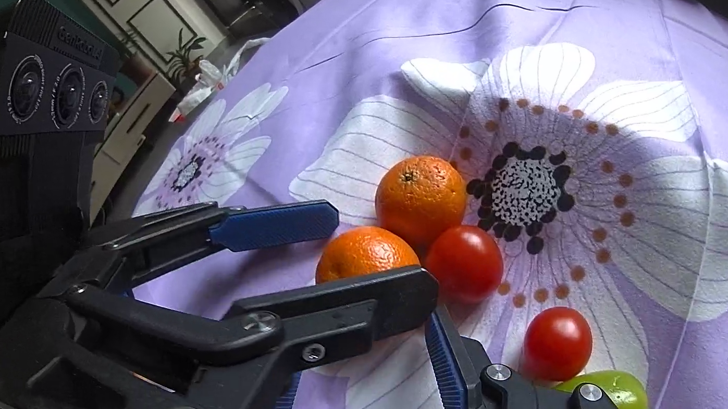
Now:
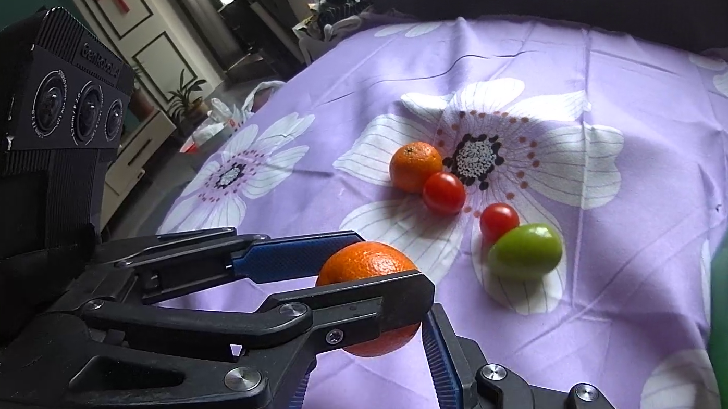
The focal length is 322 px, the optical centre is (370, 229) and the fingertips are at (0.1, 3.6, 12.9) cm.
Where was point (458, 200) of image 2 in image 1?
[489, 281]
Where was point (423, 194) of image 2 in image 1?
[432, 260]
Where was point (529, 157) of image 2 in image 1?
[616, 205]
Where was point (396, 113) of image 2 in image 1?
[393, 94]
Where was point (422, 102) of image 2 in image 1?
[436, 76]
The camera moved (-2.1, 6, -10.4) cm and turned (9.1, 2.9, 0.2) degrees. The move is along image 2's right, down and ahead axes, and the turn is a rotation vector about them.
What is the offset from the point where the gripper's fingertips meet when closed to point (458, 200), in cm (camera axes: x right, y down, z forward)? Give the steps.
In image 1: (489, 281)
Lens distortion: small
With the camera's turn undone = (489, 281) rotated by (-9.1, -2.9, -0.2) degrees = (475, 334)
Parallax in y = 334 - 200 = 134 px
Pixels from centre = 334 - 229 = 105 px
Depth = (focal length * move down - pixels from centre * move ahead) / parallax = (322 * 6 - 105 * (-10.4)) / 134 = (1932 - (-1092)) / 134 = 3024 / 134 = 22.6 cm
Right of the camera: about 6.3 cm
Down from the camera: about -2.1 cm
From the fingertips = (right, down, depth) - fingertips = (6.3, -2.1, 22.6) - (0.1, 3.6, 12.9) = (6.2, -5.7, 9.7) cm
Is that point where the fingertips would close? no
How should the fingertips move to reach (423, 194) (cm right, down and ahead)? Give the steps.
In image 1: (432, 260)
Lens distortion: small
With the camera's turn undone = (432, 260) rotated by (-9.1, -2.9, -0.2) degrees = (417, 312)
Parallax in y = 312 - 194 = 118 px
Pixels from centre = 312 - 229 = 83 px
Depth = (focal length * move down - pixels from centre * move ahead) / parallax = (322 * 6 - 83 * (-10.4)) / 118 = (1932 - (-863.2)) / 118 = 2795.2 / 118 = 23.7 cm
Right of the camera = (x - centre x) * depth / focal length = (423 - 370) * 23.7 / 322 = 3.9 cm
Down from the camera = (y - centre y) * depth / focal length = (194 - 229) * 23.7 / 322 = -2.6 cm
From the fingertips = (right, down, depth) - fingertips = (3.9, -2.6, 23.7) - (0.1, 3.6, 12.9) = (3.8, -6.2, 10.8) cm
Is that point where the fingertips would close? no
